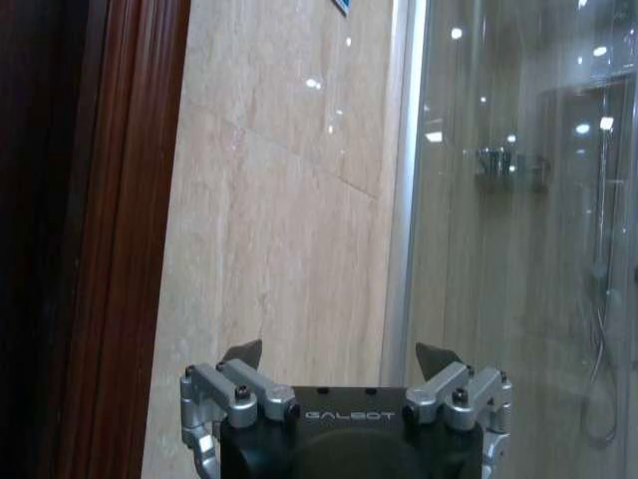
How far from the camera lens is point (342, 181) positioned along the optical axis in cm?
55.9

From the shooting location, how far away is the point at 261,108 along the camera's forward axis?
41.7 centimetres

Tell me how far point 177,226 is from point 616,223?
641 millimetres

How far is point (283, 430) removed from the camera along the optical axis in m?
0.117

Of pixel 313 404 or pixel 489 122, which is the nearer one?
pixel 313 404

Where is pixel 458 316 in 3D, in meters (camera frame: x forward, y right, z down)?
(0.631, 0.264, 0.110)

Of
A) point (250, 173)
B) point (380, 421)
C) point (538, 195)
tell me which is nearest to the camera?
point (380, 421)

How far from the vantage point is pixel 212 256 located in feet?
1.213

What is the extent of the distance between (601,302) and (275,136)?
543 millimetres

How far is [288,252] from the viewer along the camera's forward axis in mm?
464

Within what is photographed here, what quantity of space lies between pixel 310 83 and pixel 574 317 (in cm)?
51.4

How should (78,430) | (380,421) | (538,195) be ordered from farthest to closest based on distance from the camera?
(538,195), (78,430), (380,421)

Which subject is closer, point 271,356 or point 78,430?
point 78,430

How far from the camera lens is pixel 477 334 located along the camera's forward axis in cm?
60.8

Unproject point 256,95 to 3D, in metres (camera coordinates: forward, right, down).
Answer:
(0.410, -0.084, -0.139)

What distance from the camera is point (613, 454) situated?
1.577ft

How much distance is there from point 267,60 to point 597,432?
25.23 inches

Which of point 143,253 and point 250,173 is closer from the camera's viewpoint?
point 143,253

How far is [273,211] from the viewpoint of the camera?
17.33 inches

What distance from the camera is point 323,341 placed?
1.764 ft

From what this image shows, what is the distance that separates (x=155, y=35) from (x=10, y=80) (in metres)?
0.134

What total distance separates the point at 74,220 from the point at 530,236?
2.171ft

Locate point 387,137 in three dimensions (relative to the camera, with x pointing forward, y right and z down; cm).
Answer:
(68.0, 13.5, -16.4)
